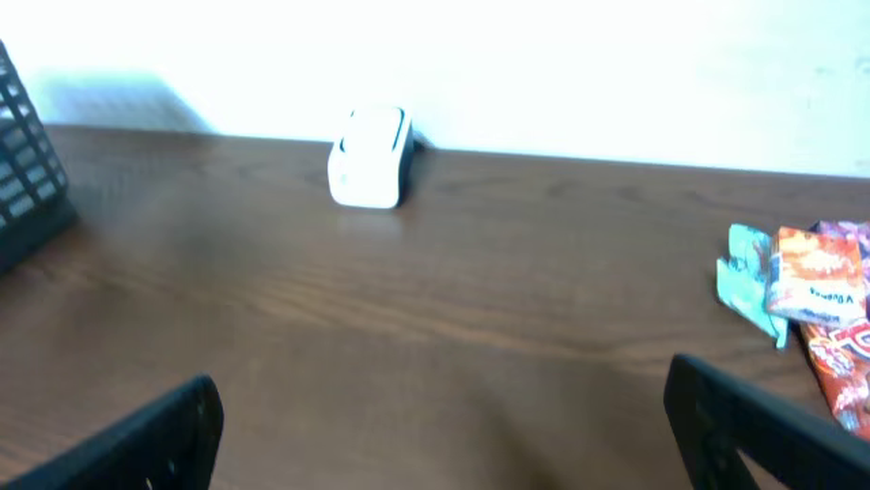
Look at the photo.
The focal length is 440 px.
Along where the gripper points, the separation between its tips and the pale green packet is 28.6 centimetres.
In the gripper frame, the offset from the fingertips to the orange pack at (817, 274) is 30.6 centimetres to the right, 9.5 centimetres down and 23.6 centimetres forward.
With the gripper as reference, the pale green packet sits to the right.
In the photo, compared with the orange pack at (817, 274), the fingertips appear lower.
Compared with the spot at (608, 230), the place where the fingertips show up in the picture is lower.
